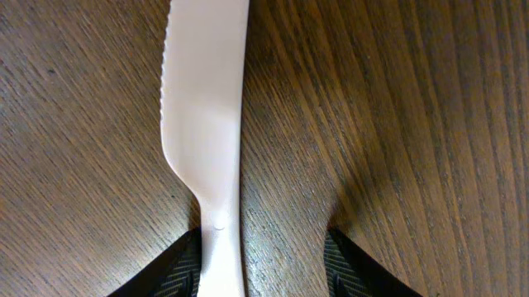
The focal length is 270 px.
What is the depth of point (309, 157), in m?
0.084
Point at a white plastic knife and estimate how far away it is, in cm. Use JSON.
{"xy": [202, 67], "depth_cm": 7.2}
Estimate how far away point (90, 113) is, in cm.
7.8
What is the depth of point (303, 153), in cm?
8.3
